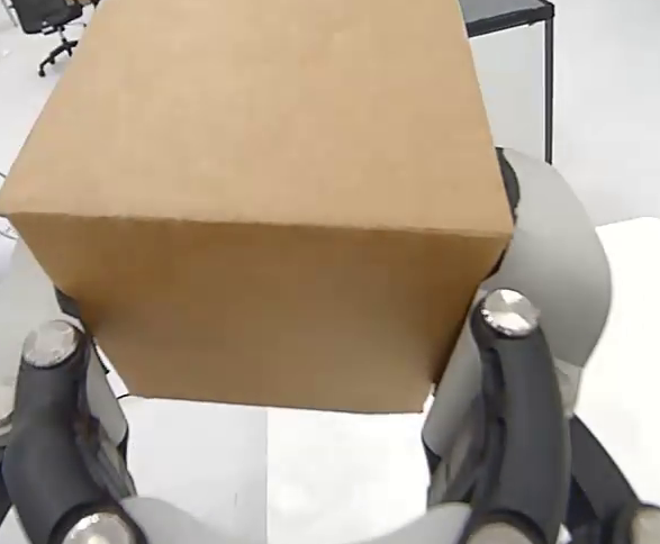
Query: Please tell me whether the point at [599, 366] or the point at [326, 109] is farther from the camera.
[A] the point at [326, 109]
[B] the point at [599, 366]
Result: B
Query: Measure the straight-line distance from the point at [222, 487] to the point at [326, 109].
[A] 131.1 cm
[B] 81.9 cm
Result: A
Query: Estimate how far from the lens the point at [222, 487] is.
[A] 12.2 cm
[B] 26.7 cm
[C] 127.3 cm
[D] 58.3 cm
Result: C
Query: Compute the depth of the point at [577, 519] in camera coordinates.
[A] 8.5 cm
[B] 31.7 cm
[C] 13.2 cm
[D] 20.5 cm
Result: A
